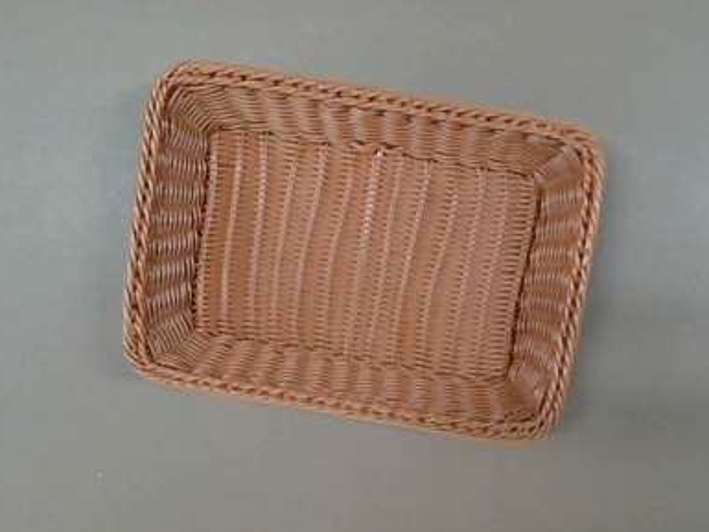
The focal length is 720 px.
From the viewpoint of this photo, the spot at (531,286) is 0.59 m away.
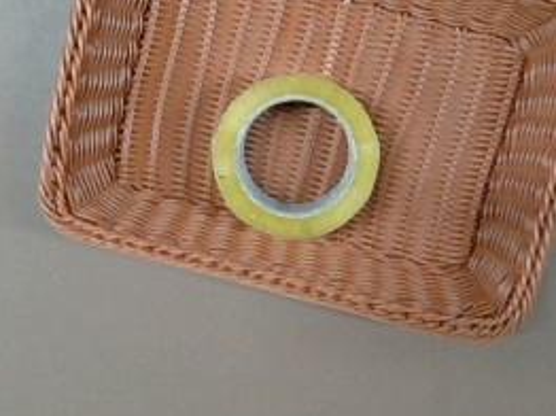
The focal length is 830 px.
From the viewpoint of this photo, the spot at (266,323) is 0.63 m away.
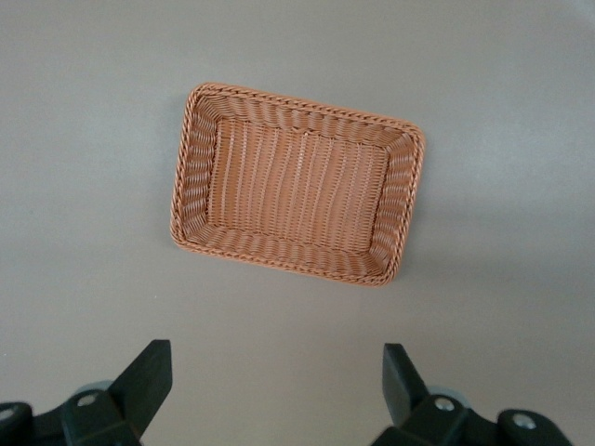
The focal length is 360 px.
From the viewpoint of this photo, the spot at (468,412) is 0.10 m away.
